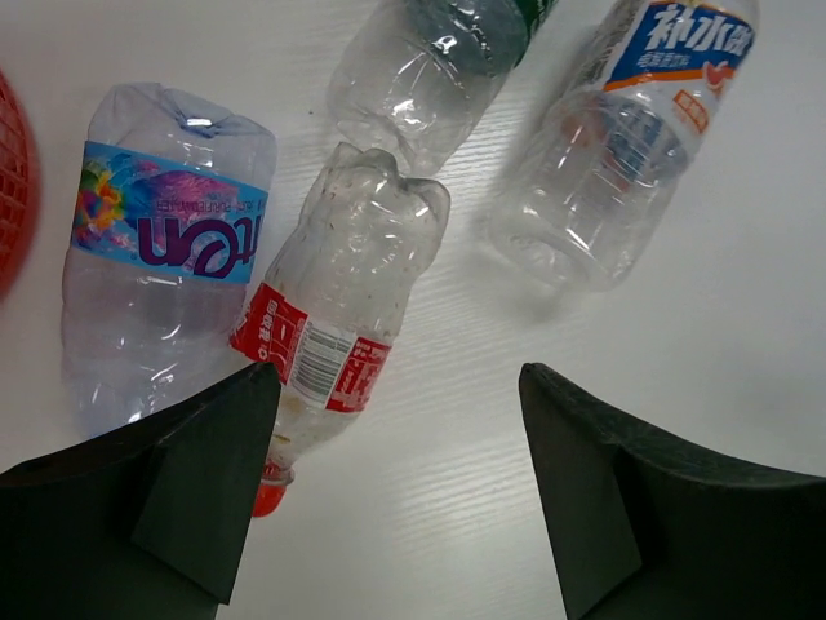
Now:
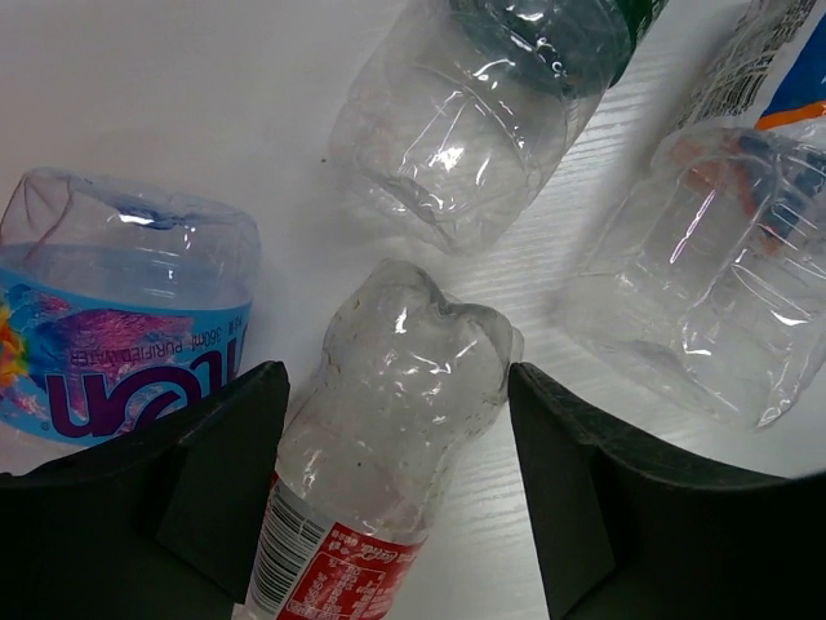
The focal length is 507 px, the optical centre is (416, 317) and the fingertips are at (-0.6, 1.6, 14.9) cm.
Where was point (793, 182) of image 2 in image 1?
[624, 123]
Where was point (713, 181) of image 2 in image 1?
[578, 124]
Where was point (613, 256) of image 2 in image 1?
[519, 180]
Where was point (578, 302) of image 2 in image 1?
[497, 217]
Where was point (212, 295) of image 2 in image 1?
[250, 176]
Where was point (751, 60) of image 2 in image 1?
[600, 52]
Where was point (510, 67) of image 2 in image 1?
[455, 41]
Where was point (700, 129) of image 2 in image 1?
[571, 95]
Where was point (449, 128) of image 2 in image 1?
[416, 77]
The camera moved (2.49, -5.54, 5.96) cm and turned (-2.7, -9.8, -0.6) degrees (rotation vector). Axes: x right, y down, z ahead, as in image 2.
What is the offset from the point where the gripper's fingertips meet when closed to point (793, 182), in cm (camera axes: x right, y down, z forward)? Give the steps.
Match in image 1: (624, 123)
Lens distortion: small
Corrected for the turn = (624, 123) rotated by (2.7, 9.8, 0.6) degrees = (742, 78)
Disparity in y = 78 - 182 = -104 px
Pixels from centre = 78 - 317 = -239 px
Depth = (focal length × move down - pixels from centre × move ahead) / disparity = (507 × (-5.54) - (-239) × 5.96) / (-104) = (-2808.78 - (-1424.44)) / (-104) = -1384.34 / (-104) = 13.3 cm
Right of the camera = (x - centre x) × depth / focal length = (793 - 416) × 13.3 / 507 = 9.9 cm
Down from the camera = (y - centre y) × depth / focal length = (182 - 317) × 13.3 / 507 = -3.5 cm
From the fingertips = (right, down, depth) - fingertips = (9.9, -3.5, 13.3) - (-0.6, 1.6, 14.9) = (10.5, -5.1, -1.6) cm
Is that point where the fingertips would close? no
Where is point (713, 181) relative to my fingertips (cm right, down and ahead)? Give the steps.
Match in image 1: (578, 124)
Lens distortion: small
Corrected for the turn = (578, 124) rotated by (2.7, 9.8, 0.6) degrees = (687, 83)
Disparity in y = 83 - 181 = -98 px
Pixels from centre = 83 - 317 = -234 px
Depth = (focal length × move down - pixels from centre × move ahead) / disparity = (507 × (-5.54) - (-234) × 5.96) / (-98) = (-2808.78 - (-1394.64)) / (-98) = -1414.14 / (-98) = 14.4 cm
Right of the camera = (x - centre x) × depth / focal length = (713 - 416) × 14.4 / 507 = 8.4 cm
Down from the camera = (y - centre y) × depth / focal length = (181 - 317) × 14.4 / 507 = -3.9 cm
From the fingertips = (right, down, depth) - fingertips = (8.4, -3.9, 14.4) - (-0.6, 1.6, 14.9) = (9.0, -5.5, -0.5) cm
Is that point where the fingertips would close? no
